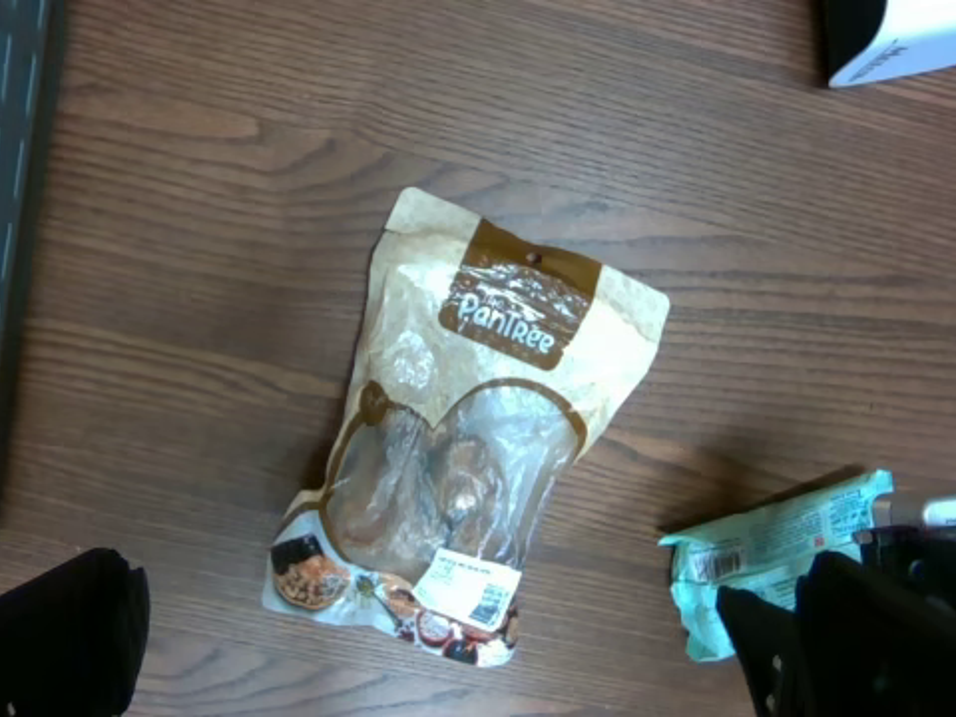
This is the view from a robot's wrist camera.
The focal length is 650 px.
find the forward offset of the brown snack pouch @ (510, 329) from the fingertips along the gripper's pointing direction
Estimated 235 millimetres.
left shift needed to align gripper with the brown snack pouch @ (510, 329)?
No.
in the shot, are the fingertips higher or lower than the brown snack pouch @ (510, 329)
In the shot, the fingertips appear lower than the brown snack pouch @ (510, 329).
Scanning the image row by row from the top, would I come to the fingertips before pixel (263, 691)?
Yes.
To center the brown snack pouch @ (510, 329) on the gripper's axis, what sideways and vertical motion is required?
Move 32 millimetres right and 60 millimetres down.
